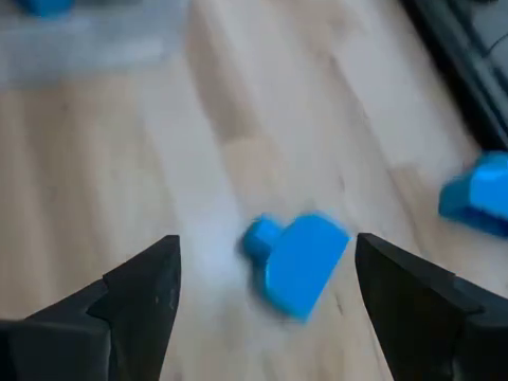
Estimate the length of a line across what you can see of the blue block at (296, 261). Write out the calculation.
Real size ~ 6.1 cm
Opposite edges: (244, 232), (328, 279)
Size in the image = sqrt((328 - 244)**2 + (279 - 232)**2) = 96 px
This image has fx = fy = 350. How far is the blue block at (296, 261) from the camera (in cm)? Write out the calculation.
Depth = focal length * real size / size in the image = 350 * 6.1 / 96 = 22.2 cm
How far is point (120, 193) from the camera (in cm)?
23.5
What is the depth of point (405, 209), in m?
0.269
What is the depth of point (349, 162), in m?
0.272
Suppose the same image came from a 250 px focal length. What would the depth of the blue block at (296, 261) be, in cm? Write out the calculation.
Depth = focal length * real size / size in the image = 250 * 6.1 / 96 = 15.9 cm
